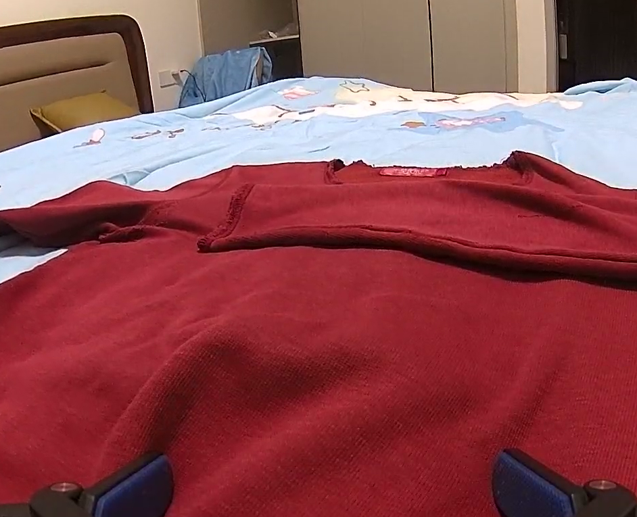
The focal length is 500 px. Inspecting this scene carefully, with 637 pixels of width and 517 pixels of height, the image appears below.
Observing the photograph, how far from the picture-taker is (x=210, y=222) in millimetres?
349

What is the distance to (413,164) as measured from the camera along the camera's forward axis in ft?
1.621

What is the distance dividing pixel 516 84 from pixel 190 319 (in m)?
2.824

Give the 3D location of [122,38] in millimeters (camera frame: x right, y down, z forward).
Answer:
(-923, -1082, 2109)

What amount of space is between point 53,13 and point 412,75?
1.977 metres

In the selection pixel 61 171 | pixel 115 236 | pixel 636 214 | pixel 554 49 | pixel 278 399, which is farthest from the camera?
pixel 554 49

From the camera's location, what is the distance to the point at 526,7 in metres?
2.375

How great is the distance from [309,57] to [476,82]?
41.00 inches

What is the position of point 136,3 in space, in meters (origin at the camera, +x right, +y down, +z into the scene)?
(-0.996, -1.445, 2.396)

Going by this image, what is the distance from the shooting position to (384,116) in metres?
0.908

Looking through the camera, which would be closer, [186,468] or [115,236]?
[186,468]

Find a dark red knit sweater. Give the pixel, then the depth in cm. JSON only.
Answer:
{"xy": [328, 356], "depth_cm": 16.4}

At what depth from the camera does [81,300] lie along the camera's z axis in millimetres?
250

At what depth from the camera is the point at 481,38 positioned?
8.375 ft

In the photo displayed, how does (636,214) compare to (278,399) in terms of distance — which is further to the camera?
(636,214)

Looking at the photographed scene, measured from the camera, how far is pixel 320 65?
9.836 feet

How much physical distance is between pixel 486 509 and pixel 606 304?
116 mm

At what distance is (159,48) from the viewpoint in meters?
2.617
